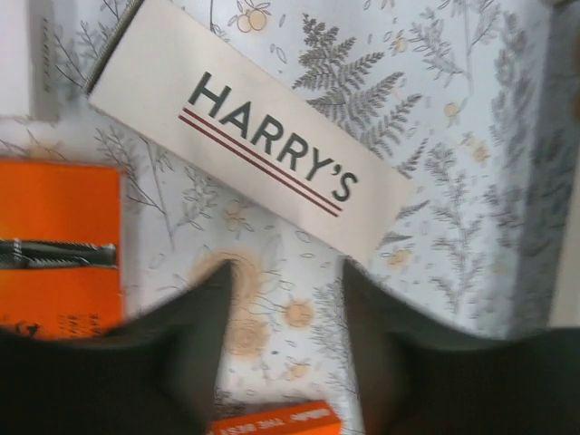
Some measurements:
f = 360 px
Query: What distance separates the spot at (202, 31) from the spot at (511, 300)?
Options: 18.8 cm | 30.8 cm | 50.7 cm
Result: 30.8 cm
Query: How far does the spot at (46, 192) sit from the spot at (460, 205)?
Options: 40.9 cm | 65.0 cm | 16.3 cm | 25.8 cm
Result: 25.8 cm
Query: Is the spot at (440, 259) or is the spot at (202, 31) the farther one from the camera?
Options: the spot at (202, 31) | the spot at (440, 259)
Result: the spot at (440, 259)
Query: closest to cam between the spot at (156, 31) and the spot at (148, 398)?
Options: the spot at (156, 31) | the spot at (148, 398)
Result: the spot at (148, 398)
Query: Is the spot at (511, 300) less than 21 cm from the camera?
Options: No | Yes
Result: No
Query: Guess how far the spot at (46, 192) is from the lens.
Options: 16.3 cm | 11.0 cm | 24.1 cm | 7.4 cm
Result: 16.3 cm
Query: Could you estimate how far the spot at (460, 205) is from the camera?
Options: 45.1 cm | 77.7 cm | 26.1 cm | 134.1 cm
Result: 26.1 cm
Query: What's the distance between the spot at (440, 259) and the spot at (156, 31)?
Options: 9.3 cm | 5.8 cm | 14.8 cm | 23.5 cm
Result: 23.5 cm
